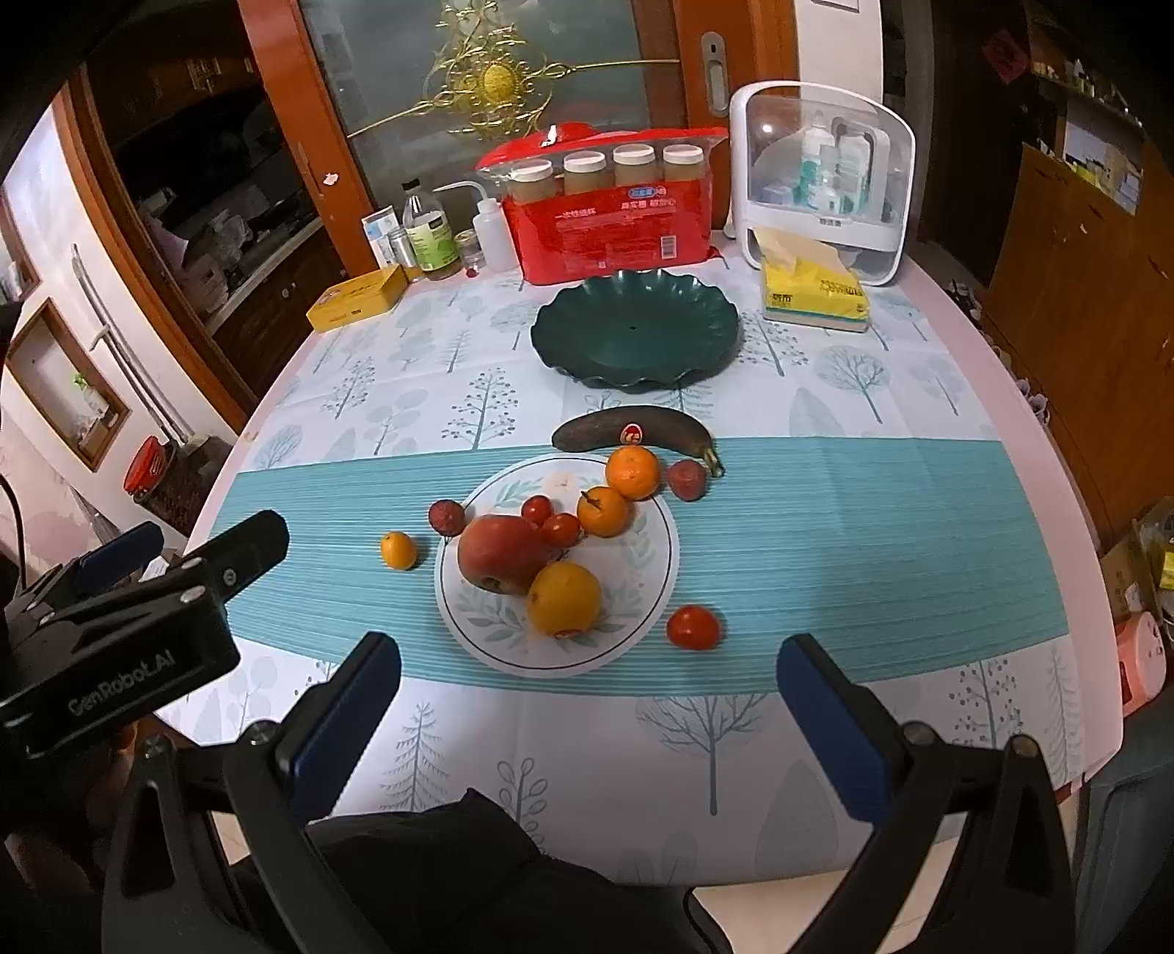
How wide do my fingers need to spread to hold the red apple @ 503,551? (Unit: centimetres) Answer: Width-wise, the red apple @ 503,551 comes in at 6.2 centimetres.
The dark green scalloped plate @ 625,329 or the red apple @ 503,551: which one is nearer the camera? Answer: Between the dark green scalloped plate @ 625,329 and the red apple @ 503,551, the one more in the foreground is the red apple.
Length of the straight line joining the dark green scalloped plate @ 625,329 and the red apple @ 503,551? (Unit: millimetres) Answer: Measured point to point, the dark green scalloped plate @ 625,329 and the red apple @ 503,551 are 331 millimetres apart.
